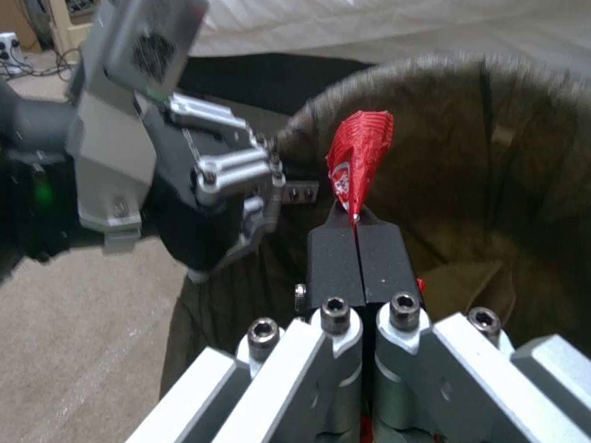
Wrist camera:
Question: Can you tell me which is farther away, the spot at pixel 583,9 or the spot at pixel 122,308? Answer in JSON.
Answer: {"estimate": "spot at pixel 122,308"}

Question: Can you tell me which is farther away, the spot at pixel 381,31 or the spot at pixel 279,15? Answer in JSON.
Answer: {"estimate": "spot at pixel 279,15"}

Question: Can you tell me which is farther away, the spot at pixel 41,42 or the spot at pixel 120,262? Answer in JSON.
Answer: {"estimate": "spot at pixel 41,42"}

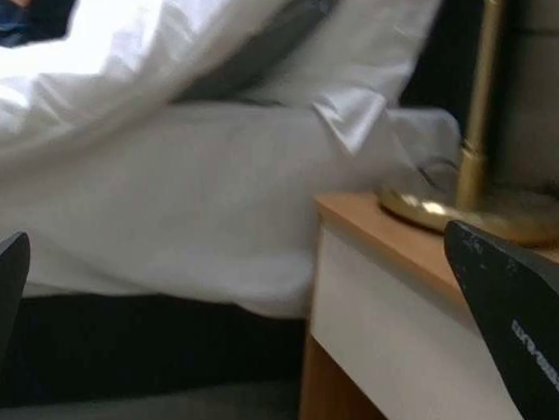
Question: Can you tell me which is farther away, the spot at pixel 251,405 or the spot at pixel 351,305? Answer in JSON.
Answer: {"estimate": "spot at pixel 251,405"}

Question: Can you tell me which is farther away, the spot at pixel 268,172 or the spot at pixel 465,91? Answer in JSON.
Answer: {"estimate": "spot at pixel 465,91"}

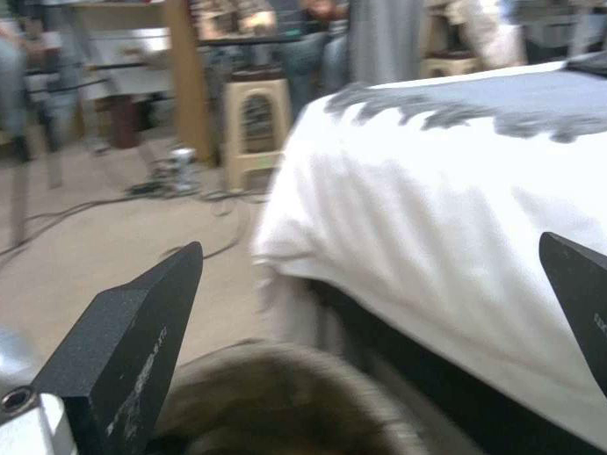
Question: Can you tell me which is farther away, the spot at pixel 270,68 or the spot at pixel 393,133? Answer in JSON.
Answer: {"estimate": "spot at pixel 270,68"}

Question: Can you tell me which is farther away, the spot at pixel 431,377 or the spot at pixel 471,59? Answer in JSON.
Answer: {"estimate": "spot at pixel 471,59"}

